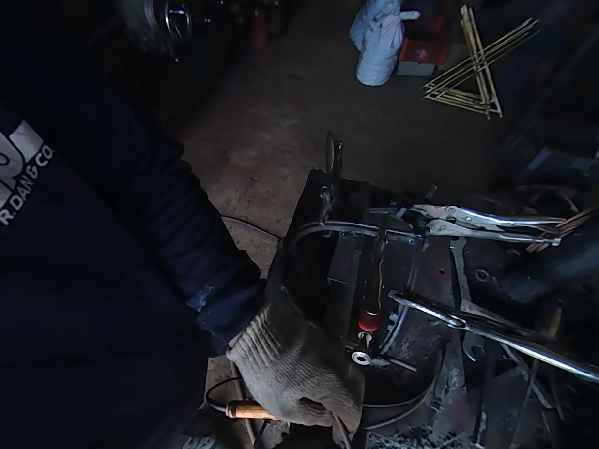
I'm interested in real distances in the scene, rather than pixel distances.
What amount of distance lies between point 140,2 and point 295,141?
1014mm

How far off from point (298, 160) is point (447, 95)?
1333mm

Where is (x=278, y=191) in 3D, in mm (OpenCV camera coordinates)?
(-123, -191, 1590)

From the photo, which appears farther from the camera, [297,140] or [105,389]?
[297,140]

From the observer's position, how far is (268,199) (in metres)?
1.581

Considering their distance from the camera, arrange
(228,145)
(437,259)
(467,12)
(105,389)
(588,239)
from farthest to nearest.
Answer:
(467,12) > (228,145) > (437,259) > (588,239) > (105,389)

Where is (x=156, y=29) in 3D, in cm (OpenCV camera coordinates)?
(-67.4, -91.6, 130.0)

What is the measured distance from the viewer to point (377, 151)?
80.08 inches

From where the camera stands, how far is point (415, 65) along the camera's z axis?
7.131 ft

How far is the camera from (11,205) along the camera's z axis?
0.490ft

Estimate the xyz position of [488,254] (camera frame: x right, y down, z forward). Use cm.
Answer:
(34.1, 5.4, 49.9)

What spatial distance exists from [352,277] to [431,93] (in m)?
2.324

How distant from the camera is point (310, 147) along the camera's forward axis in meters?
1.839

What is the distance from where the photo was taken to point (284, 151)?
1818 millimetres

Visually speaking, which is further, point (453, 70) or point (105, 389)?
point (453, 70)

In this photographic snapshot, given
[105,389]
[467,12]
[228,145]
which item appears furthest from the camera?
[467,12]

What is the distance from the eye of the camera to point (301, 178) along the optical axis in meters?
1.678

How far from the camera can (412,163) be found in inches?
77.75

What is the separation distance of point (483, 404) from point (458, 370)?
4.3 cm

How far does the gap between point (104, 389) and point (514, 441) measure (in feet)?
1.478

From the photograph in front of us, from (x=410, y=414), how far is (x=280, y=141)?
175.2 centimetres

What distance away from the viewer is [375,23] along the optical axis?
2059 mm

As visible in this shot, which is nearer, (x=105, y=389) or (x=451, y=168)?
(x=105, y=389)
